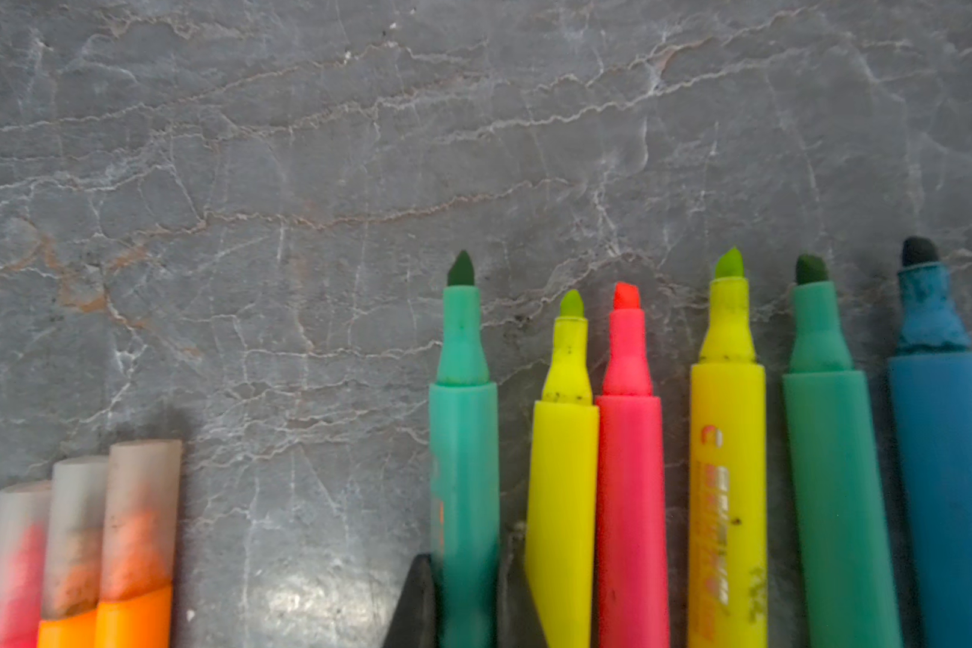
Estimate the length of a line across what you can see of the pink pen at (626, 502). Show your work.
Actual span ≈ 1.4 cm
Endpoints: (598, 503), (664, 502)
Span in pixels = √((664 - 598)² + (503 - 502)²) = 66 px
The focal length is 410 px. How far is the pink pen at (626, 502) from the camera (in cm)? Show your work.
Depth = focal length × actual span / span in pixels = 410 × 1.4 / 66 = 8.7 cm
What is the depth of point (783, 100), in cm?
10.8
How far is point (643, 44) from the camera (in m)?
0.113
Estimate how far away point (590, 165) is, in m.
0.112
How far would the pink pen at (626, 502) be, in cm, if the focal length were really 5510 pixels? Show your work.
Depth = focal length × actual span / span in pixels = 5510 × 1.4 / 66 = 116.9 cm
